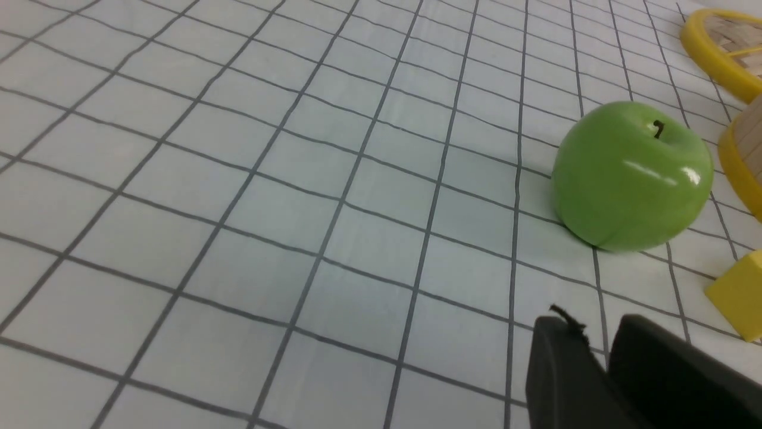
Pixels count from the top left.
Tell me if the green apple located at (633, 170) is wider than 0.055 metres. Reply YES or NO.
YES
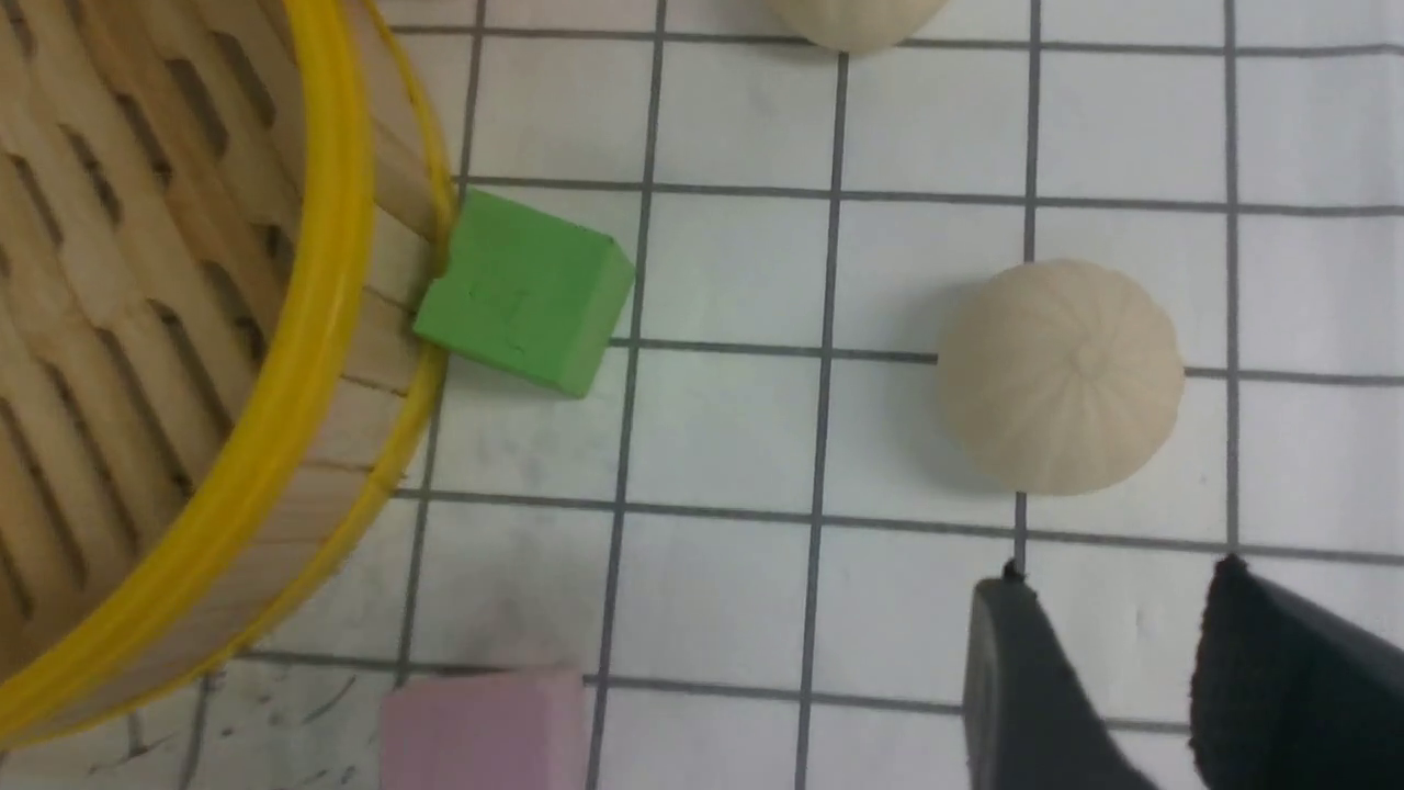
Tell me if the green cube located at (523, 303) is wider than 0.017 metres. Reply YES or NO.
YES
